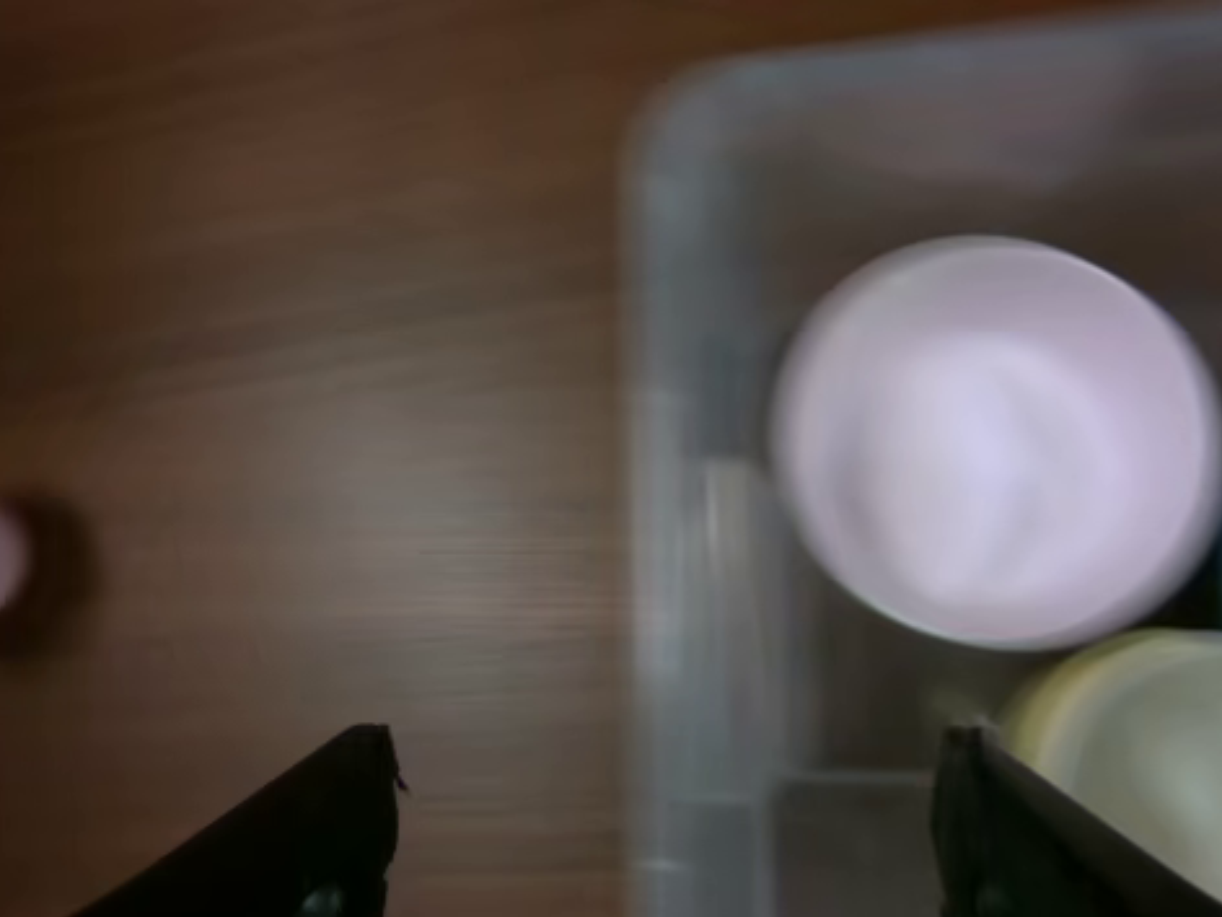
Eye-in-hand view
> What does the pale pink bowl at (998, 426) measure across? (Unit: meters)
around 0.127 m
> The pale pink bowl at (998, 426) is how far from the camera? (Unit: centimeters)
around 28.3 cm
